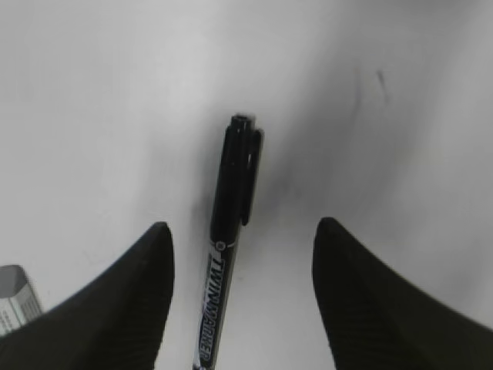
Centering the claw on the black pen means moving it 0mm left and 25mm up.
Along the gripper's pointing direction, the black pen lies ahead of the fingertips by 26mm.
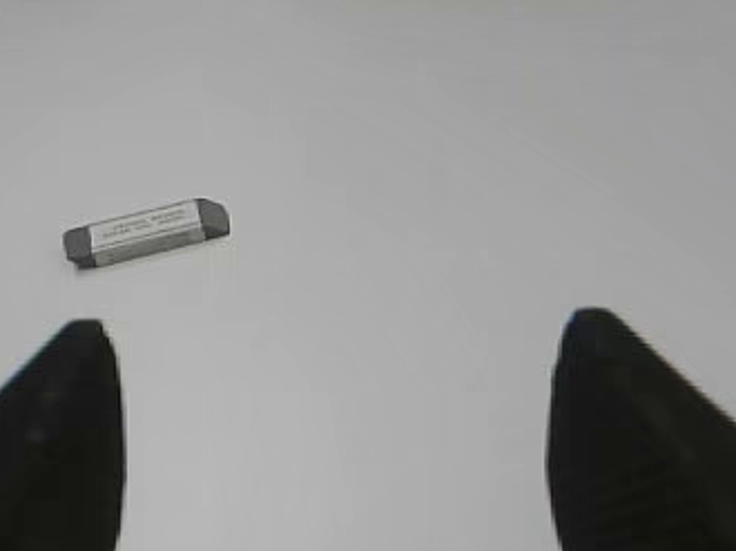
Along the gripper's pointing direction, the eraser lies ahead of the fingertips by 287mm.
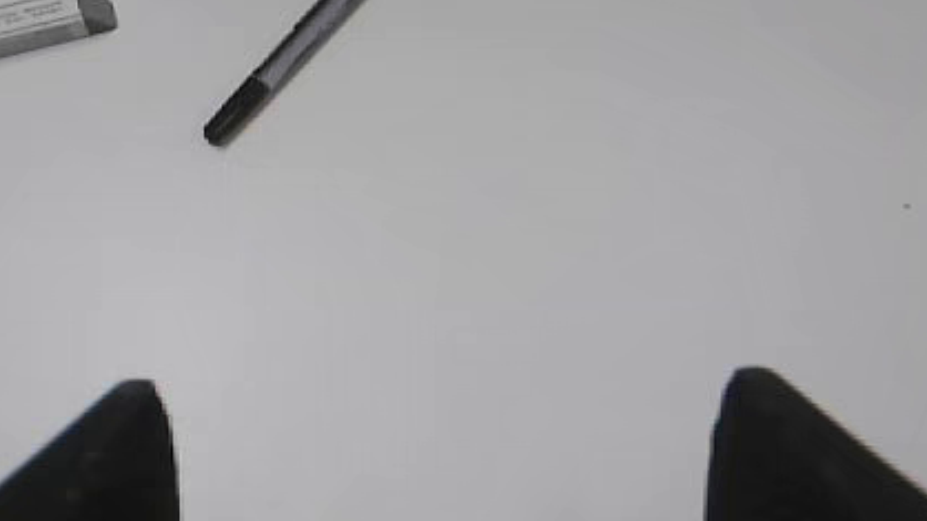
Along the gripper's pointing direction, the eraser lies ahead of the fingertips by 287mm.
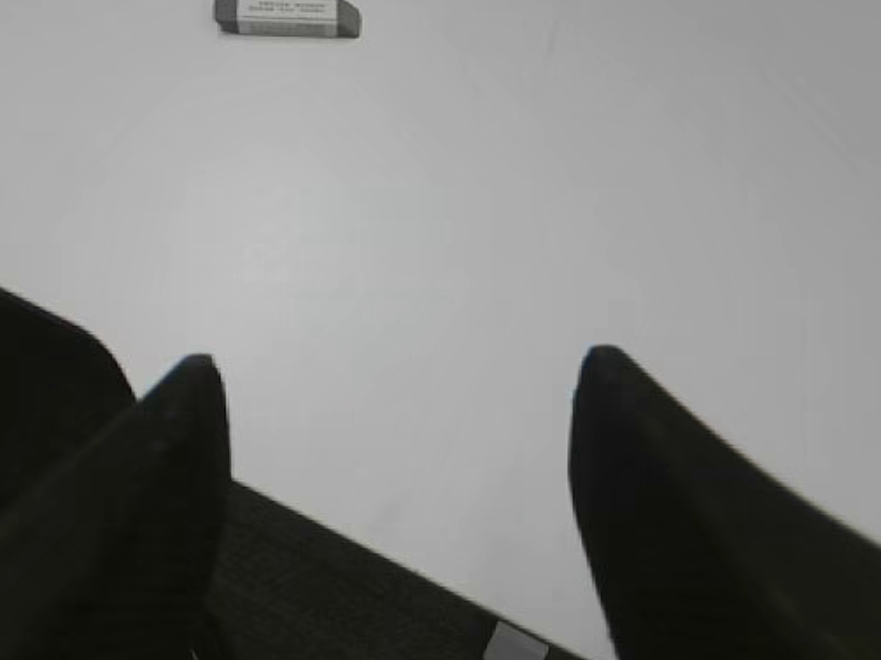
Along the gripper's pointing direction, the eraser at (242, 13) lies ahead of the fingertips by 287mm.
